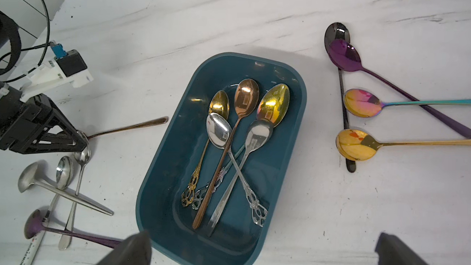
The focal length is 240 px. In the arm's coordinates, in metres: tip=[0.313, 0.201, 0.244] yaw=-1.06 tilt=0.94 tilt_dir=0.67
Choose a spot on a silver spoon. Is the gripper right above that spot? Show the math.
Silver spoon: at (83, 157)
Spot straight below the gripper: (300, 241)
Gap right in the image ≈ -0.357 m
Gap up in the image ≈ 0.113 m
Image right, in the arm's axes = (cos(yaw), sin(yaw)) = (cos(-1.06), sin(-1.06)) = (0.489, -0.872)
Image up, in the arm's axes = (-sin(yaw), cos(yaw)) = (0.872, 0.489)
Move = gap right × image right + gap up × image up = -0.357 × (0.489, -0.872) + 0.113 × (0.872, 0.489) = (-0.076, 0.367) m
Target = tip + move = (0.313, 0.201) + (-0.076, 0.367) = (0.237, 0.568) m
Length of the move = √((-0.076)² + 0.367²) = 0.375 m
Lined up (within 0.02 m)? 0.375 ≥ 0.02, so no
